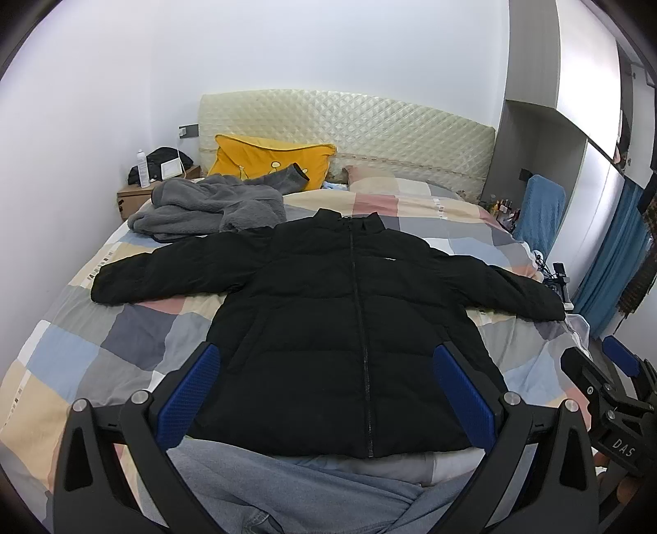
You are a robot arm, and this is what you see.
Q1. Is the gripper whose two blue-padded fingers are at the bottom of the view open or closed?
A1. Open

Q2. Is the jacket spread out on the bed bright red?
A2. No, it is black.

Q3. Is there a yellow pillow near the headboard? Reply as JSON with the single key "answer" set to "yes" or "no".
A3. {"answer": "yes"}

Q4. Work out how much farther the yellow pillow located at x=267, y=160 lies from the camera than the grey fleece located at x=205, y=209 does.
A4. ~368 millimetres

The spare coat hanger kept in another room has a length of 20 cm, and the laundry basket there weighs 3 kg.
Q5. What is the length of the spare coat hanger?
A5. 20 cm

